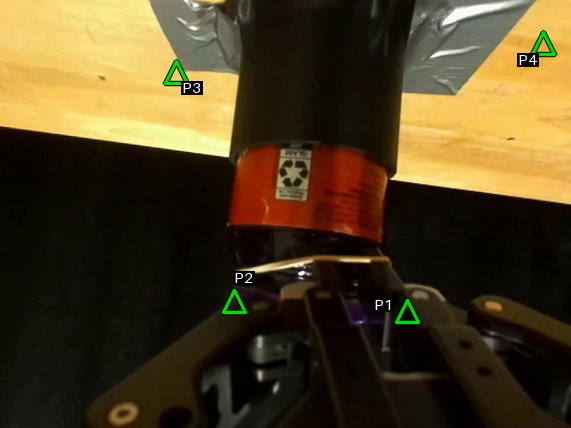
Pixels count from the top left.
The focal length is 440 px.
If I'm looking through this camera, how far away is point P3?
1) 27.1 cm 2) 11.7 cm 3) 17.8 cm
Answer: 1
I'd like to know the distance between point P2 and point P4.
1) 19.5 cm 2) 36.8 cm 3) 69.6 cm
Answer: 1
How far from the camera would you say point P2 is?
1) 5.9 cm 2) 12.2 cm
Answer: 2
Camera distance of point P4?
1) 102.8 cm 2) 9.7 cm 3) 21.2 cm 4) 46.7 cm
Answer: 3
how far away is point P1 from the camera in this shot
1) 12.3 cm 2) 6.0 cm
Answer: 1
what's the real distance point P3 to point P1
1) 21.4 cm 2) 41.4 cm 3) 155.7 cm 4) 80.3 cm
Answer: 1
